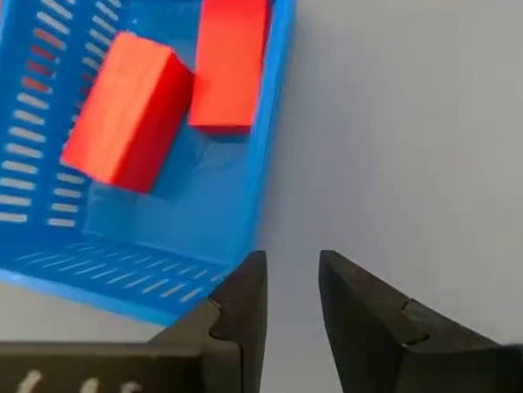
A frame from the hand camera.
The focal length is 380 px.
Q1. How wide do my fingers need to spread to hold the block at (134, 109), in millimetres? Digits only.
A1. 40

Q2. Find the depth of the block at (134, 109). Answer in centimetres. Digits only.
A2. 15.3

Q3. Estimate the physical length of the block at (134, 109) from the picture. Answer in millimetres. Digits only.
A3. 61

